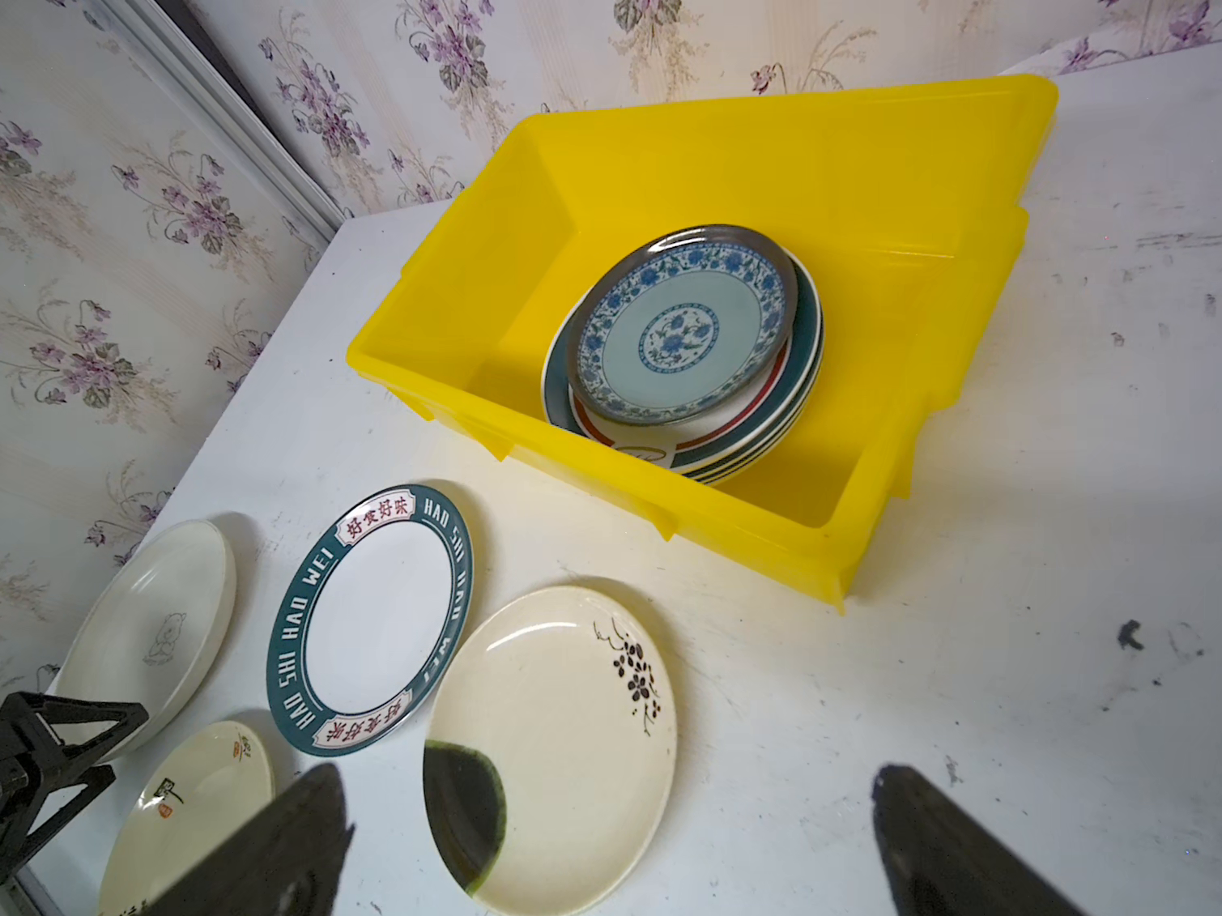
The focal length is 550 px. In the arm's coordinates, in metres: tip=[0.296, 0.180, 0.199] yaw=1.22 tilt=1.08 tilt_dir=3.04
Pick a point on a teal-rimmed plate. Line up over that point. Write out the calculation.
Teal-rimmed plate: pixel (368, 622)
Spot straight below the gripper: (777, 823)
Error right in the image ~ -0.271 m
Error up in the image ~ 0.124 m
Image right, in the arm's axes = (cos(yaw), sin(yaw)) = (cos(1.22), sin(1.22)) = (0.344, 0.939)
Image up, in the arm's axes = (-sin(yaw), cos(yaw)) = (-0.939, 0.344)
Move = error right * image right + error up * image up = -0.271 * (0.344, 0.939) + 0.124 * (-0.939, 0.344) = (-0.210, -0.212) m
Goal = tip + move = (0.296, 0.180) + (-0.210, -0.212) = (0.086, -0.032) m
Distance to move = sqrt((-0.210)**2 + (-0.212)**2) = 0.298 m
Lined up to begin with (within 0.02 m)? 0.298 >= 0.02, so no
